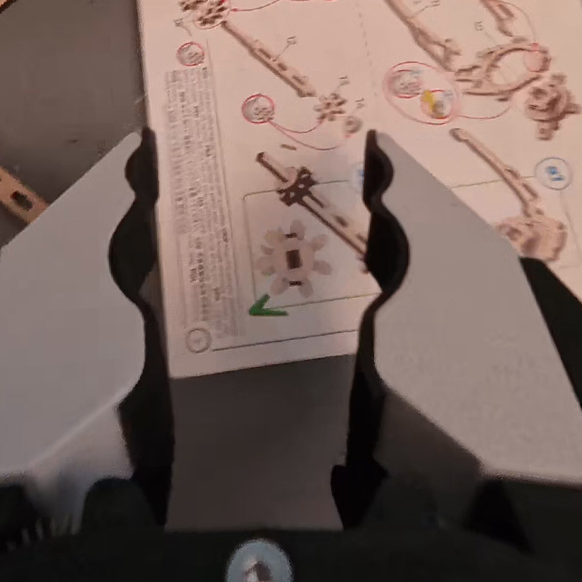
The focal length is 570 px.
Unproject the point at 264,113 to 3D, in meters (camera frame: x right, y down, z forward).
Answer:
(-0.009, -0.057, 0.169)

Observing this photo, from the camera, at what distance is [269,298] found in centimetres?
16.2

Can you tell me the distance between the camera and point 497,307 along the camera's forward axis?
0.086 meters

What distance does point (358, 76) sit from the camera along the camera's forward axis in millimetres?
170

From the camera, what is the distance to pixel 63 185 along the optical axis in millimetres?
167

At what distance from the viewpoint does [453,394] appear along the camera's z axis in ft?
0.246

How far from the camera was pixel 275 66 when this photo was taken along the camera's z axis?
0.559 ft

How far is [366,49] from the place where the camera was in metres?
0.171

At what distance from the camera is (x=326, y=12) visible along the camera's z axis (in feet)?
0.565

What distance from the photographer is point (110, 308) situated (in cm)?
8.4
